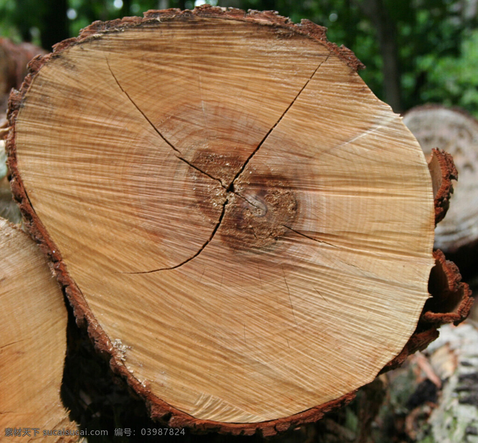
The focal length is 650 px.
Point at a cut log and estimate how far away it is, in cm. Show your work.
Position in the image: (225, 214)
Edges: (67, 40), (372, 378)
Size in pixels = √((372 - 67)² + (378 - 40)²) = 455 px
Real size ≈ 41.0 cm
Depth = focal length · real size / size in pixels = 650 · 41.0 / 455 = 58.6 cm
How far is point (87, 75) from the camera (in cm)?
59.9
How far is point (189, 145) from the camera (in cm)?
58.9
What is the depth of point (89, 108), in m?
0.598
